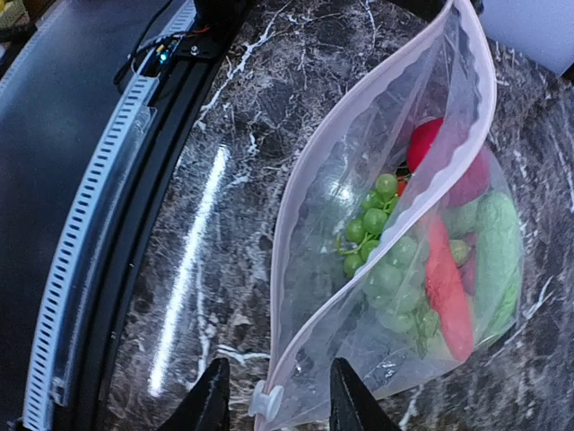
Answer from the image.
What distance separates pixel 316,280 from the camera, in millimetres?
Around 300 mm.
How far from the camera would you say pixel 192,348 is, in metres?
Around 0.295 m.
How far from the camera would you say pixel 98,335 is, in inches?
Around 11.6 in.
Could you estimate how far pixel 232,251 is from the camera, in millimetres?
Around 325 mm.
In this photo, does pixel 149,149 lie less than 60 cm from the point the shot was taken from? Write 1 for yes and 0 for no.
1
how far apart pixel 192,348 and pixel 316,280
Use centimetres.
Around 14.9 cm.
